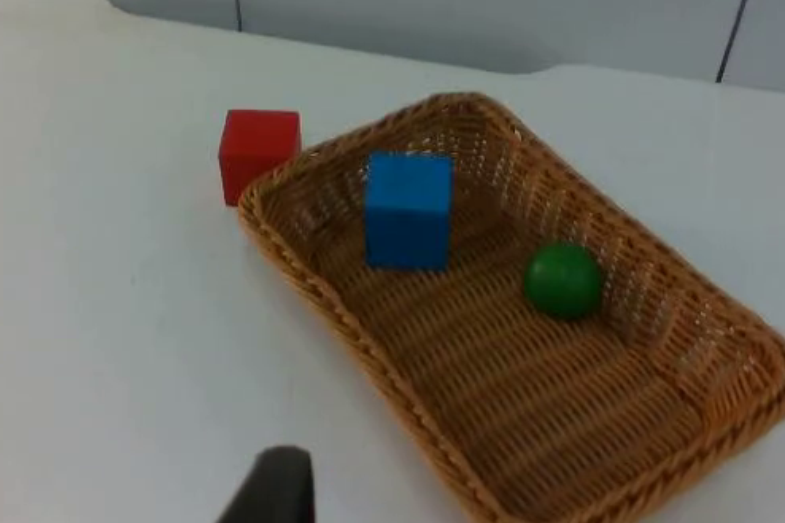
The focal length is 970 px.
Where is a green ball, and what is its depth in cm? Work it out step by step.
Pixel: (564, 282)
Edges: (525, 281), (603, 281)
Span in pixels = 603 - 525 = 78 px
Physical span ≈ 4.3 cm
Depth = focal length * physical span / span in pixels = 970 * 4.3 / 78 = 53.5 cm
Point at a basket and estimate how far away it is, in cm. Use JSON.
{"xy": [359, 336], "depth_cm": 49.7}
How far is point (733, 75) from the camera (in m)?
0.742
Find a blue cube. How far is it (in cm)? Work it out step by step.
Pixel: (410, 210)
Edges: (408, 153), (408, 269)
Span in pixels = 269 - 153 = 116 px
Physical span ≈ 7.0 cm
Depth = focal length * physical span / span in pixels = 970 * 7.0 / 116 = 58.5 cm
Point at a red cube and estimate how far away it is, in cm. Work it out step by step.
Pixel: (259, 153)
Edges: (220, 158), (291, 158)
Span in pixels = 291 - 220 = 71 px
Physical span ≈ 4.6 cm
Depth = focal length * physical span / span in pixels = 970 * 4.6 / 71 = 62.8 cm
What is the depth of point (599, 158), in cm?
68.4
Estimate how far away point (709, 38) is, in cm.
72.9
